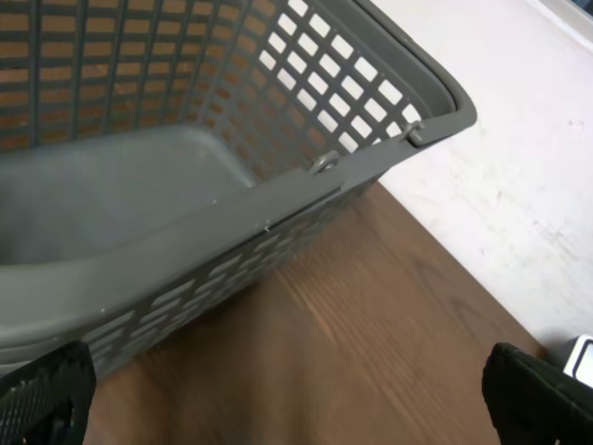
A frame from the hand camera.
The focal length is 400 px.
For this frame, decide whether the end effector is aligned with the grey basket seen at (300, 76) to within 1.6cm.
no
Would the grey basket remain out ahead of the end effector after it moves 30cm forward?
yes
